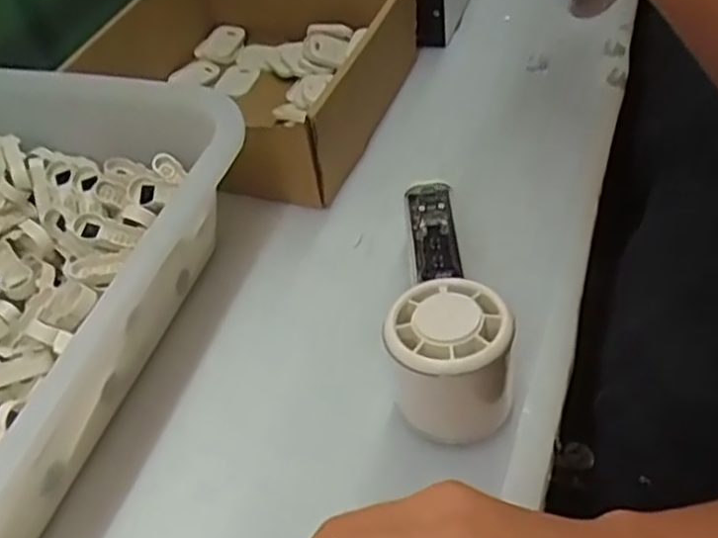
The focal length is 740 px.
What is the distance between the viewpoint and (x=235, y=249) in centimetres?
45.9

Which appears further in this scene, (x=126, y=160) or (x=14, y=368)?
(x=126, y=160)

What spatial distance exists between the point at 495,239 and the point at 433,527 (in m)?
0.23

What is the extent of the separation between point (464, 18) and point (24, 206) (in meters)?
0.37

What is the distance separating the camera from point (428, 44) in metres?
0.58

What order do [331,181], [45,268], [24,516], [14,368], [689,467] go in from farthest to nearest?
1. [331,181]
2. [689,467]
3. [45,268]
4. [14,368]
5. [24,516]

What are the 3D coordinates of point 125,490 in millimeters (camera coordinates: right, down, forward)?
(-114, 107, 360)

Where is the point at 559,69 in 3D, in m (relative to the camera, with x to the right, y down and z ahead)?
(0.152, -0.151, 0.563)

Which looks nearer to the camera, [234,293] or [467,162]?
[234,293]

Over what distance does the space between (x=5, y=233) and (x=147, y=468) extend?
186mm

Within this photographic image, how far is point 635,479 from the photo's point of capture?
0.55m

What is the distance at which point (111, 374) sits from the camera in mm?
367

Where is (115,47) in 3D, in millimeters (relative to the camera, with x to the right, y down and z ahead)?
(-217, -196, 662)

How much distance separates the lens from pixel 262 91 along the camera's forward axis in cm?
56.9

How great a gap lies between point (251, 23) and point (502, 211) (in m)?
0.28

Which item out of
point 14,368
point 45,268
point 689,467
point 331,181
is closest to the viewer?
point 14,368

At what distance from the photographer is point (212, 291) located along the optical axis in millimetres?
441

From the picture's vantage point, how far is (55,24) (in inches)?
40.63

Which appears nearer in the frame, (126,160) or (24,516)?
(24,516)

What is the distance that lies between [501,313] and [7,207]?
0.32m

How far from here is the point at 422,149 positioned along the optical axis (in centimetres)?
53.8

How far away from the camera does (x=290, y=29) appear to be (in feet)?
1.98

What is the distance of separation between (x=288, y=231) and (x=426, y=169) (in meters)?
0.11
